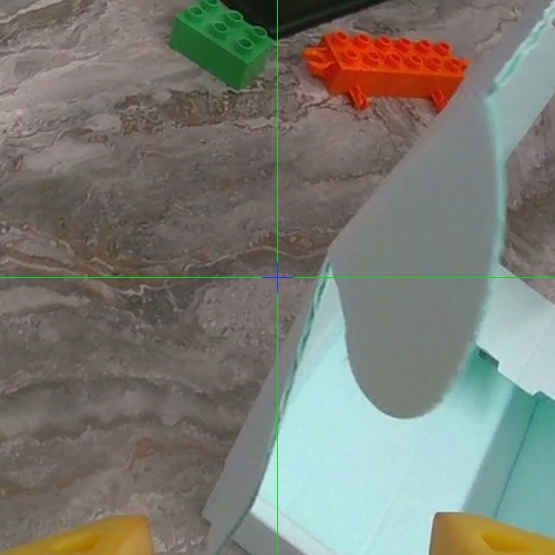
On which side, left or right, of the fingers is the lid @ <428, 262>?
Right.
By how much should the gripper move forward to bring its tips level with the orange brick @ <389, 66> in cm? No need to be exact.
33 cm.
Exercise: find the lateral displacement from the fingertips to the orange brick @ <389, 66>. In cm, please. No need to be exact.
Right by 6 cm.
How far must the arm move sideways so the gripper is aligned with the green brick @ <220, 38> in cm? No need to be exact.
Left by 4 cm.
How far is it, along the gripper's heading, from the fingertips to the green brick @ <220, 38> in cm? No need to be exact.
29 cm.
